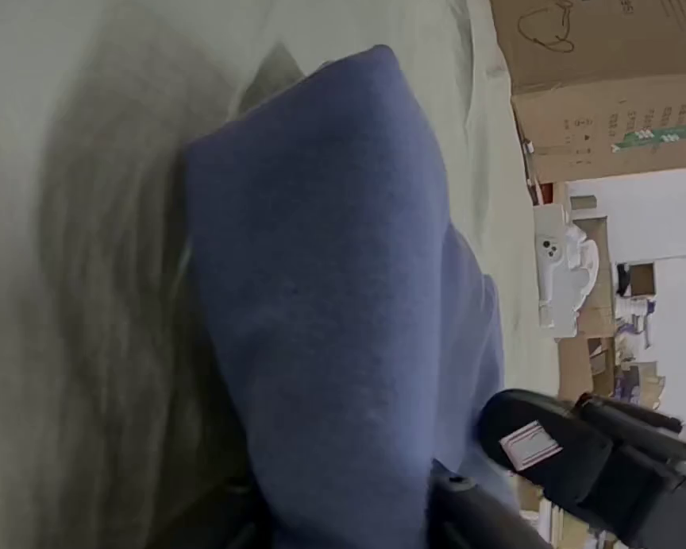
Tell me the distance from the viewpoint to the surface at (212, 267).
94 millimeters

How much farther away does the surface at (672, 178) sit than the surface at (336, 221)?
2337 millimeters

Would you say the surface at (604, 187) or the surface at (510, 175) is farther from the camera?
the surface at (604, 187)

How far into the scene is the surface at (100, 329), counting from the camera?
78 millimeters

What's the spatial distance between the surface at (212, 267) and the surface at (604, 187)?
3132 millimeters

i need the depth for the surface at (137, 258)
87 millimeters

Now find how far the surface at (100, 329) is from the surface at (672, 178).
3292 millimeters

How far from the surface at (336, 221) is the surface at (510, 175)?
585 millimeters

